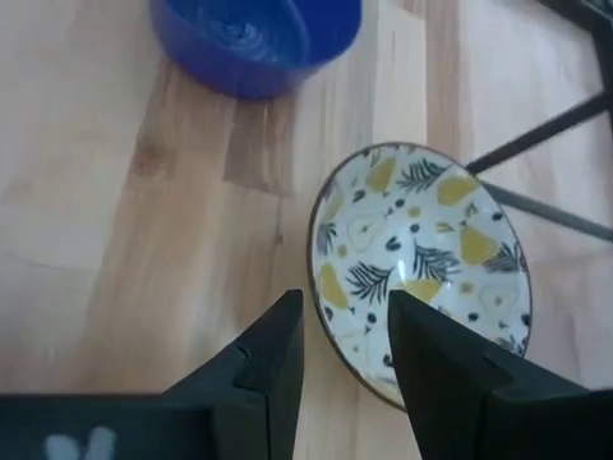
Prompt: Is it the spot at <0, 253> or the spot at <396, 178> that's closer to the camera?
Response: the spot at <0, 253>

Prompt: Is it the spot at <314, 111> or the spot at <364, 364> that's closer to the camera?
Response: the spot at <364, 364>

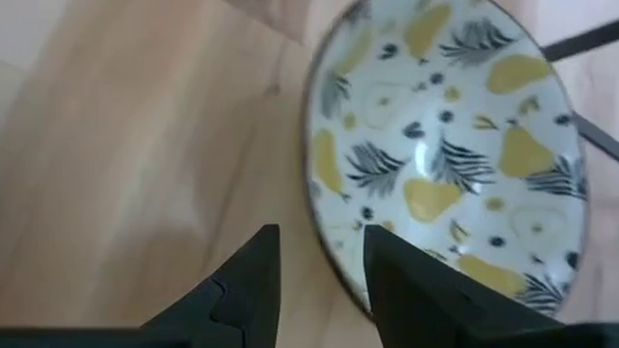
Prompt: Is it the spot at <249, 125> or the spot at <36, 267> that's closer to the camera?
Response: the spot at <36, 267>

